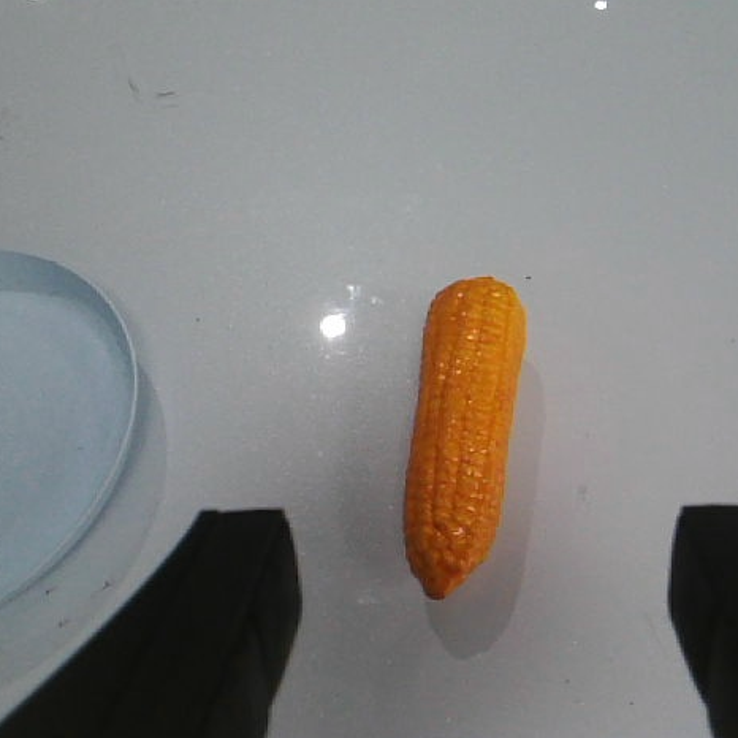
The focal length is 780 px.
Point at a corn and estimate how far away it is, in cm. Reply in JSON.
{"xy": [475, 328], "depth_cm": 32.2}
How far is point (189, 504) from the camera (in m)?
0.335
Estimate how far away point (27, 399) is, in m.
0.360
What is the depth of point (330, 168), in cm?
42.4
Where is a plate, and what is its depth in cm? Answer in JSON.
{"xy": [49, 358], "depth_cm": 37.0}
